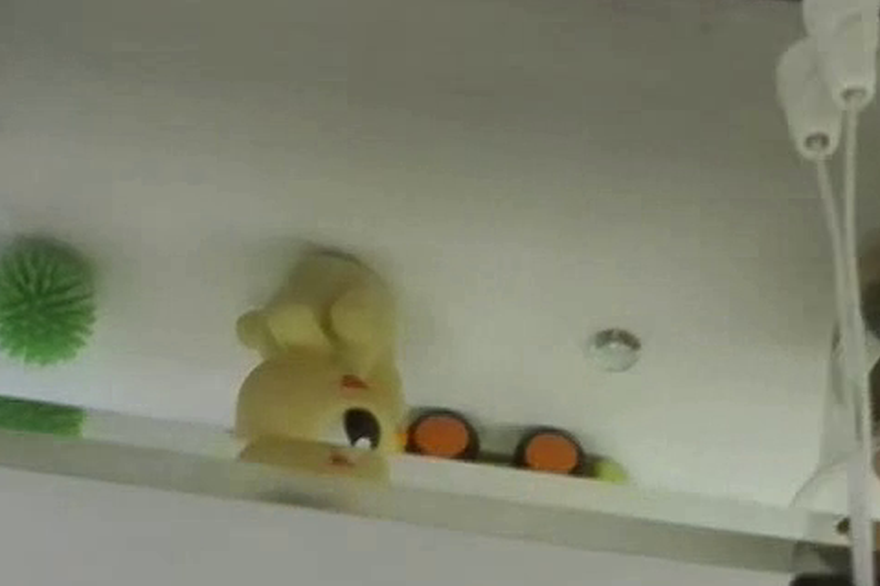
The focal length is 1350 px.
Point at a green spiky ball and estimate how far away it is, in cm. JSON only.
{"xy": [35, 300], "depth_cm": 45.3}
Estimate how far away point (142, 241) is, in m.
0.457
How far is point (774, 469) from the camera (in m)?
0.529
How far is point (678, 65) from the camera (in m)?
0.387
